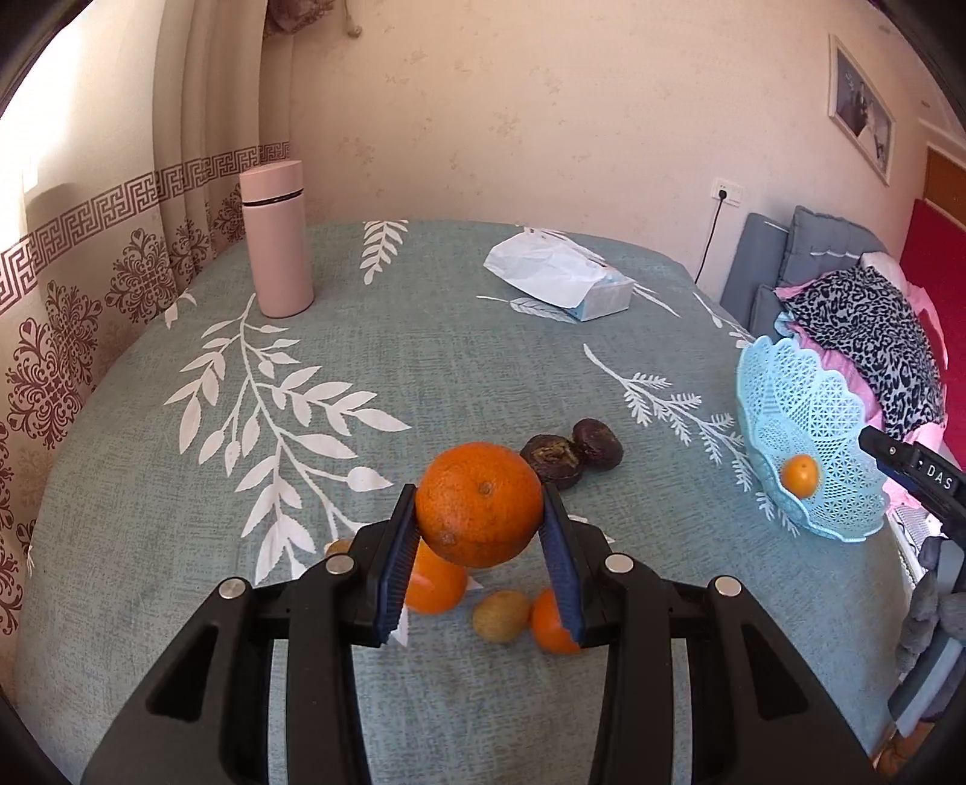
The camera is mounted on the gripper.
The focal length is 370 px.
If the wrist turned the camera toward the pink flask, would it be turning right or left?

left

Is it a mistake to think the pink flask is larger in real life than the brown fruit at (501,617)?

no

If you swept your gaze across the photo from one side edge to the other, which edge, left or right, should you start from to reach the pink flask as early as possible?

left

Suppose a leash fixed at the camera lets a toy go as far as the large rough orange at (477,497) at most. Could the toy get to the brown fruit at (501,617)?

no

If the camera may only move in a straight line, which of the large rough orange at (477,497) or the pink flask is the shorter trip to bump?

the large rough orange

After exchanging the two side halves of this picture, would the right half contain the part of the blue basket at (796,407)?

no

